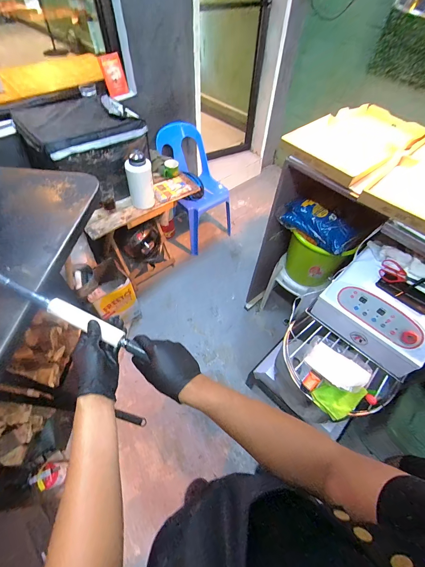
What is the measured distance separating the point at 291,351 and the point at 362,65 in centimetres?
199.6

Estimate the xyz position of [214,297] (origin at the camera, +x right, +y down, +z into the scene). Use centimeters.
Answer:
(1.8, 10.2, 193.3)

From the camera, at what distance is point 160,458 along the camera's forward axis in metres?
1.352

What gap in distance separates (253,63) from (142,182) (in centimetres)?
181.8

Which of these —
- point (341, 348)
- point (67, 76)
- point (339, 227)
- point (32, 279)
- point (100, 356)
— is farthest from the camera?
point (67, 76)

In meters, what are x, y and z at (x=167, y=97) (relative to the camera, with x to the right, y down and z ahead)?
(-0.286, -1.188, 1.690)

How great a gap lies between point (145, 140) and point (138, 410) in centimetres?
143.2

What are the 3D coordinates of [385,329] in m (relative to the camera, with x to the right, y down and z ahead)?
(0.564, 0.150, 0.863)

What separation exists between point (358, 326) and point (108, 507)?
861mm

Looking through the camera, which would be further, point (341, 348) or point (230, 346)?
point (230, 346)

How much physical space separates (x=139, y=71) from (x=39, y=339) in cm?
152.4

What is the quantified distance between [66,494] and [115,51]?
187.6cm

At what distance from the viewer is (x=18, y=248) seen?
60.6 cm

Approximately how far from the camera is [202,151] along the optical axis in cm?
200.2

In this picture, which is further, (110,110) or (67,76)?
(67,76)

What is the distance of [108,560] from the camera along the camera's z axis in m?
0.331

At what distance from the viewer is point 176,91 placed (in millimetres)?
1703

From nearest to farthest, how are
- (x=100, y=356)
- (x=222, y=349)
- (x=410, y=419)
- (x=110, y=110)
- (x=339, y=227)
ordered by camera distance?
1. (x=100, y=356)
2. (x=339, y=227)
3. (x=410, y=419)
4. (x=110, y=110)
5. (x=222, y=349)

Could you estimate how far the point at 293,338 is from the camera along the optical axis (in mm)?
1104

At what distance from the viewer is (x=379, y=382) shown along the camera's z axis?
953 millimetres

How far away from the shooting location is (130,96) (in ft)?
5.112

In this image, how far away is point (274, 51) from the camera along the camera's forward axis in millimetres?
2097

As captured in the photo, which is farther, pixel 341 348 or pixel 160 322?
pixel 160 322
